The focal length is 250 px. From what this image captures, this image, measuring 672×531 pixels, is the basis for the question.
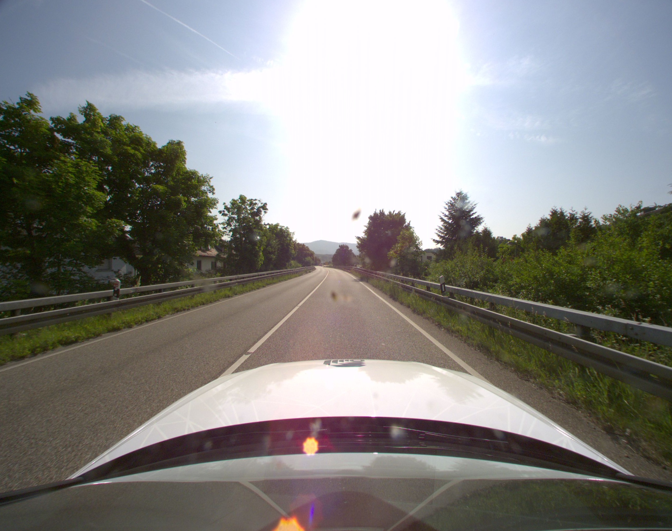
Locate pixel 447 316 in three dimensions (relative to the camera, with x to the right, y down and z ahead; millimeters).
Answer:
(2658, 1287, 6279)

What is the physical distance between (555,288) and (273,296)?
11.0 meters

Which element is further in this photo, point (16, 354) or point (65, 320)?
point (65, 320)

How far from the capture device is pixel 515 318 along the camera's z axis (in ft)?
15.6

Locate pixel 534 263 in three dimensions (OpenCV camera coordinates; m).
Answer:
(4.53, 0.00, 5.88)

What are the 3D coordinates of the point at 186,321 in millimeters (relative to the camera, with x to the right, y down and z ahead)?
(-4373, 1607, 7125)

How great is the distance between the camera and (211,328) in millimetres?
6288

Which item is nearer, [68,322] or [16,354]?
[16,354]

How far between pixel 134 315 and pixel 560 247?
38.6 ft

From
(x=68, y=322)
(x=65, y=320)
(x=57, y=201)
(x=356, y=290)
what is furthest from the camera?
(x=356, y=290)

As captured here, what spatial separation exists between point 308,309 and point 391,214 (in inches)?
863

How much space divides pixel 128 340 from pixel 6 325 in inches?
72.2

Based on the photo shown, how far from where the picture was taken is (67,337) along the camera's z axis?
17.2 feet

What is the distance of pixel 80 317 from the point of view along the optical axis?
5.90 m

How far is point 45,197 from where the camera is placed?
276 inches

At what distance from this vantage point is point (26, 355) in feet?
14.7

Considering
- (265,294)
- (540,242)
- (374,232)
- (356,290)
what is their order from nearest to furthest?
(265,294) < (356,290) < (540,242) < (374,232)

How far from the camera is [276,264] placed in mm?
35231

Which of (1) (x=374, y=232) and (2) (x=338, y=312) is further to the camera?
(1) (x=374, y=232)

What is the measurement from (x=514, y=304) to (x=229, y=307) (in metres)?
8.87

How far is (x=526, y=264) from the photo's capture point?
6528 millimetres

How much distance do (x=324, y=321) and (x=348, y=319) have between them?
77cm

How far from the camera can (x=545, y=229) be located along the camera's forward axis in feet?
64.1
